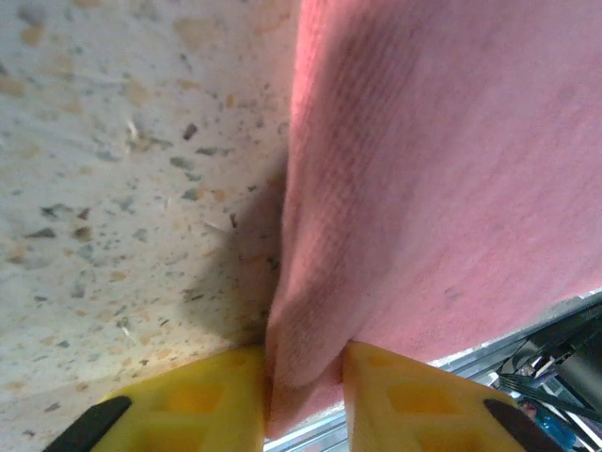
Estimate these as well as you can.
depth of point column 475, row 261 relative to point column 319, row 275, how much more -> 3.3 cm
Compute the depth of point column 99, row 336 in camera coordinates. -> 6.1 cm
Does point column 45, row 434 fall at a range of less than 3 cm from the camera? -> no
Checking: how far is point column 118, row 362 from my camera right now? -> 6.7 cm
